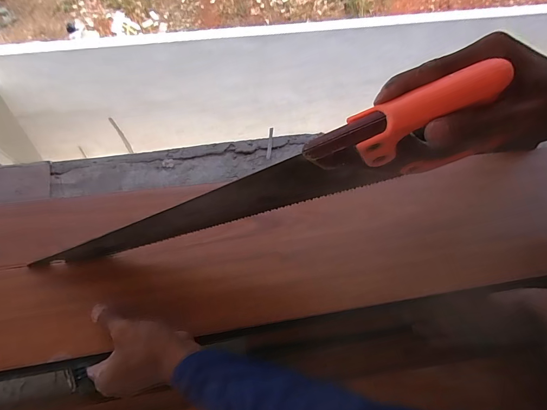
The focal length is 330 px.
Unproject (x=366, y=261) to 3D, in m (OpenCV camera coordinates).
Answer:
(0.122, 0.075, 0.434)

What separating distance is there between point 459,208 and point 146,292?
1.435 ft

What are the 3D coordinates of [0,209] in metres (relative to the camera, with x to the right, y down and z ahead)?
(-0.347, 0.006, 0.416)

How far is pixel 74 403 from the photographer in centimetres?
42.1

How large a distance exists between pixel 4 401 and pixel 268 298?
0.384 metres

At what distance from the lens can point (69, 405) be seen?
0.418 m

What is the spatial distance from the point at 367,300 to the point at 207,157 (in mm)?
354

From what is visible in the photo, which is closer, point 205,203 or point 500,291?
point 205,203

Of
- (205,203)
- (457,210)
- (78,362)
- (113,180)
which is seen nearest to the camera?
(205,203)

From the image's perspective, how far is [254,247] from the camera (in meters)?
0.429

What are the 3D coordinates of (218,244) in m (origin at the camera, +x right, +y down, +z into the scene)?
(-0.071, 0.051, 0.424)

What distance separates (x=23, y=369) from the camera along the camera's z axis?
339mm

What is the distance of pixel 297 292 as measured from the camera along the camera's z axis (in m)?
0.407

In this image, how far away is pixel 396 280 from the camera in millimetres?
423

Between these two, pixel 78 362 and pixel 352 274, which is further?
pixel 352 274

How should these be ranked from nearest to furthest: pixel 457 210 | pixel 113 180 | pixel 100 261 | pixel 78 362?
1. pixel 78 362
2. pixel 100 261
3. pixel 457 210
4. pixel 113 180

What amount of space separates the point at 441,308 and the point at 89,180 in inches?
22.86

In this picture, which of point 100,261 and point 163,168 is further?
point 163,168

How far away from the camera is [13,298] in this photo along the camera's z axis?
371 mm

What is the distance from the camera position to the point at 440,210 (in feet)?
1.539

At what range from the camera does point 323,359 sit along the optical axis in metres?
0.452

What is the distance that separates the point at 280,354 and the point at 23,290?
0.326 m

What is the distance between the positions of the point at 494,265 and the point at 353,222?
0.192m
